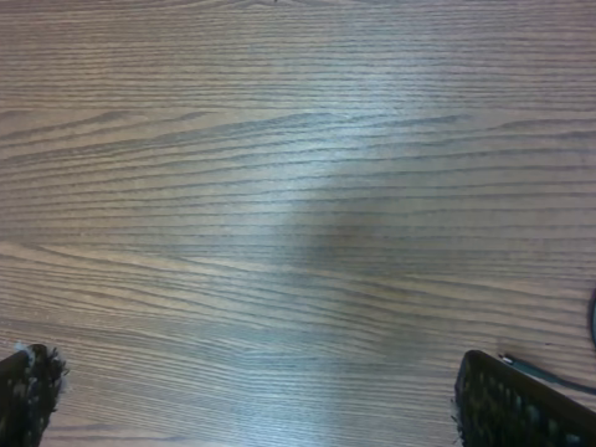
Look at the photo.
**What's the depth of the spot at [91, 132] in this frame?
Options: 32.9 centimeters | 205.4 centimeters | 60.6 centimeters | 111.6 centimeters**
32.9 centimeters

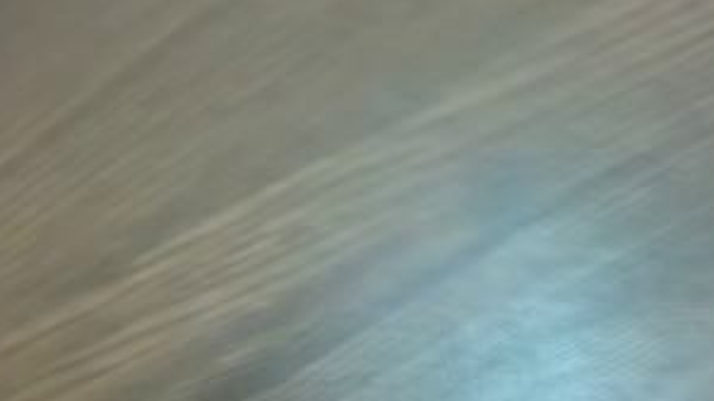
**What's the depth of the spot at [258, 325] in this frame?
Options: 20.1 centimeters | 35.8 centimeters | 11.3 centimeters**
35.8 centimeters

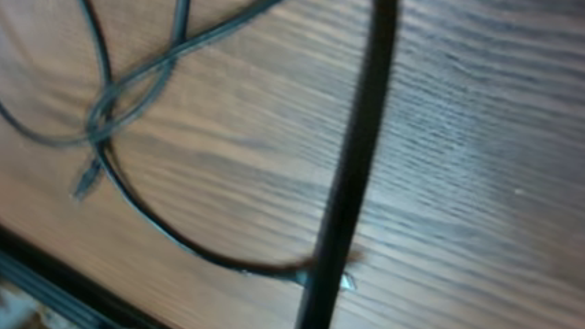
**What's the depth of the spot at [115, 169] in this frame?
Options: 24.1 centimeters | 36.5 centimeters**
24.1 centimeters

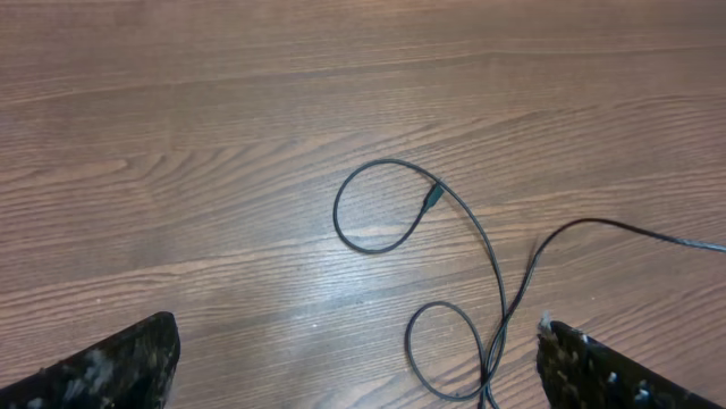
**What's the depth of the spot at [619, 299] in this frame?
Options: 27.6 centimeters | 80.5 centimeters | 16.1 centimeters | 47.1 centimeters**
47.1 centimeters

